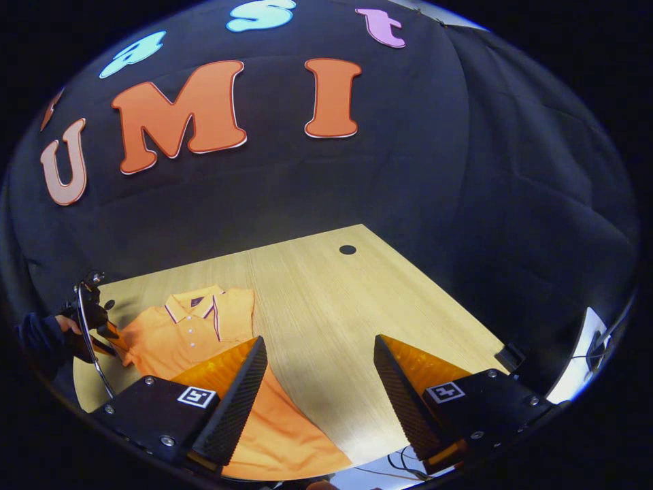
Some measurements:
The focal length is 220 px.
The distance from the camera to the spot at pixel [279, 288] is 53.6 cm.
Comparing the spot at pixel [342, 398] with the spot at pixel [392, 158], the nearer to the camera is the spot at pixel [342, 398].
From where the picture was taken, the spot at pixel [142, 276] is about 56.3 cm away.
Between the spot at pixel [294, 400] and the spot at pixel [237, 138], the one lying at greater depth is the spot at pixel [237, 138].
The distance from the camera to the spot at pixel [341, 139] comes out to 56.4 cm.
As the crow flies, the spot at pixel [294, 400] to the spot at pixel [341, 139] is 71.0 cm.
